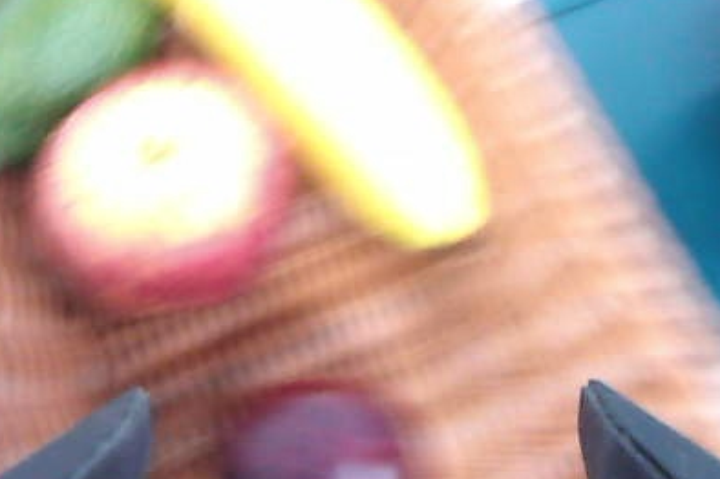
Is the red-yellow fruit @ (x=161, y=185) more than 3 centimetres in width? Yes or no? Yes.
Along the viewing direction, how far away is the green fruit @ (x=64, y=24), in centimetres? About 26.0 centimetres.
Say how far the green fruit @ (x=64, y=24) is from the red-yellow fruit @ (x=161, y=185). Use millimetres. About 73 millimetres.
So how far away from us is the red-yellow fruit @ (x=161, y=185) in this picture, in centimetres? About 22.6 centimetres.
